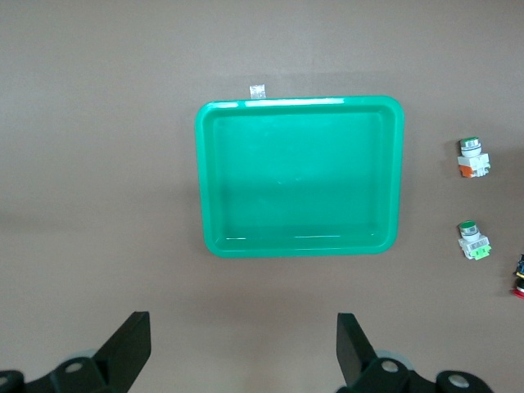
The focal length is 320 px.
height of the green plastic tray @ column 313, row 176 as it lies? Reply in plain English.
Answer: Its top is 3.5 centimeters up.
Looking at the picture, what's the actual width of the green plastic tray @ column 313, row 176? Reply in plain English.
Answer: It measures about 32.6 centimeters.
